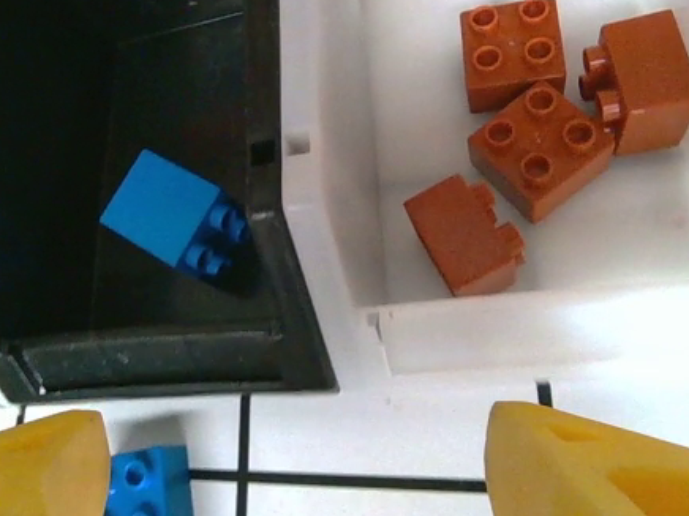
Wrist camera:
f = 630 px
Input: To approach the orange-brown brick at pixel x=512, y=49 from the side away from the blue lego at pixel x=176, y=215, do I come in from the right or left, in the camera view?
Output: right
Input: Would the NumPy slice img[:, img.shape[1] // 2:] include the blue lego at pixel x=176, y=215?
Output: no
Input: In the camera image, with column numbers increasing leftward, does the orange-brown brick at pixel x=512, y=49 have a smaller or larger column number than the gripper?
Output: smaller
